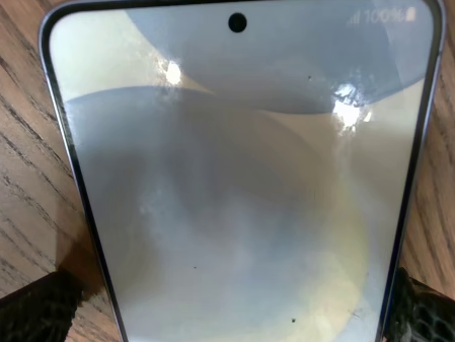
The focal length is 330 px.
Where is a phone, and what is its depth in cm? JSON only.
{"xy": [243, 98], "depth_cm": 7.0}
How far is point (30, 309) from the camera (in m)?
0.076
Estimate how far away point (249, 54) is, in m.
0.066
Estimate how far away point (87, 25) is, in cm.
6.5
